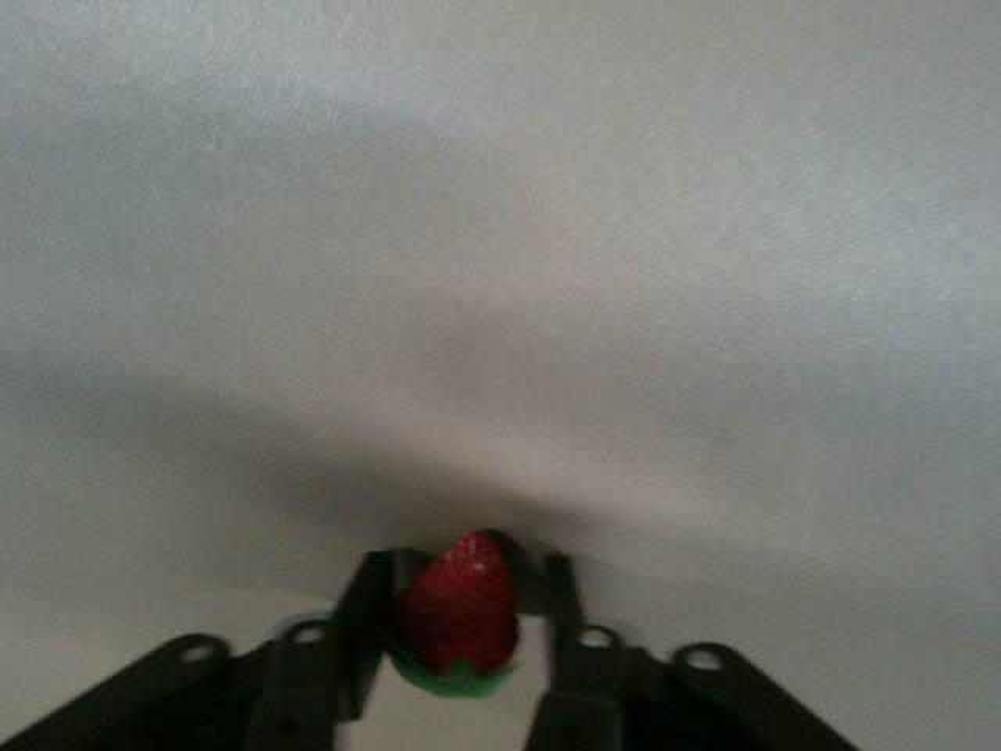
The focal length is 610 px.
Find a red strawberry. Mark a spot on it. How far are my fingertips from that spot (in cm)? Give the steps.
Where the fingertips would meet: pixel (467, 611), depth ~ 16.4 cm
Red strawberry: pixel (457, 610), depth ~ 13.6 cm
Ahead = object depth - fingertip depth = 13.6 - 16.4 = -2.8 cm
Right of the fingertips ~ 0.0 cm
Down from the fingertips ~ -1.1 cm
Total distance = sqrt(ahead**2 + right**2 + down**2) = sqrt((-2.8)**2 + 0.0**2 + (-1.1)**2) = 3.0 cm
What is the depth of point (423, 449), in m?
0.15
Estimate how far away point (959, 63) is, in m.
0.12
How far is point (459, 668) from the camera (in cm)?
13.4
